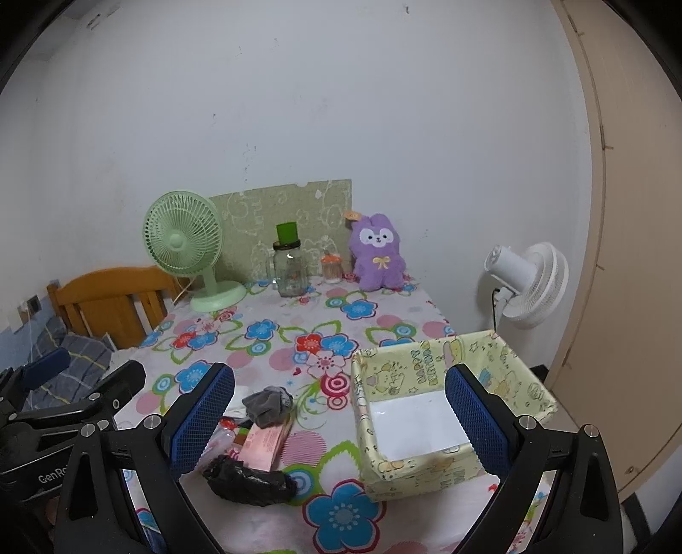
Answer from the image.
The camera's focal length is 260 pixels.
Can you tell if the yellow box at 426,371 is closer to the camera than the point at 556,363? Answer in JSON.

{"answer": true}

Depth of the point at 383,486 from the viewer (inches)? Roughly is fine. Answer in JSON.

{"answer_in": 7}

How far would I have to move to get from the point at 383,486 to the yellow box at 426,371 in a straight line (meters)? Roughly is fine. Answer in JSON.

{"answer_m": 0.17}

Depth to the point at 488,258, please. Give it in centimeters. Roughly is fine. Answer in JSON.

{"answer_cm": 73}

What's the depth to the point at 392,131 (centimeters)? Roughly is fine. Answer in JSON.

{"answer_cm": 65}

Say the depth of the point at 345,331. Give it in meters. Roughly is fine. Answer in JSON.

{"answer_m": 0.52}

